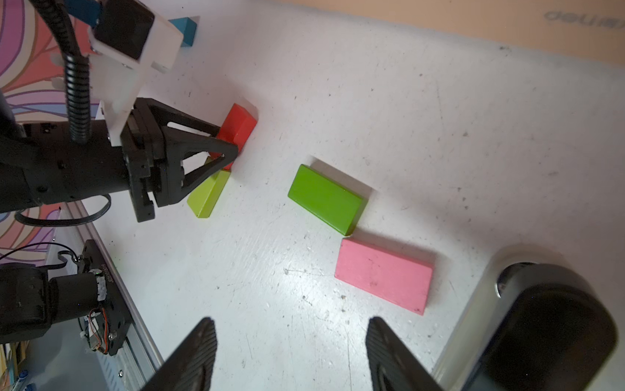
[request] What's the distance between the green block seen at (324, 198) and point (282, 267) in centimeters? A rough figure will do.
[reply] About 8 centimetres.
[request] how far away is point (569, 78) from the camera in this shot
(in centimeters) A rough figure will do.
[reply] About 15 centimetres.
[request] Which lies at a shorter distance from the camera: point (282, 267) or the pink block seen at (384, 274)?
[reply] The pink block seen at (384, 274).
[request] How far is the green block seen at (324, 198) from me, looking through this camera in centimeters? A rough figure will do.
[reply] About 20 centimetres.
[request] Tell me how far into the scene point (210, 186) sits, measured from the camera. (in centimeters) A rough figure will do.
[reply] About 26 centimetres.
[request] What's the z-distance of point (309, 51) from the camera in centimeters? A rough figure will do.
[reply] About 23 centimetres.
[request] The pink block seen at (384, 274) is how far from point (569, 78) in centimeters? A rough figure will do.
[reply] About 15 centimetres.
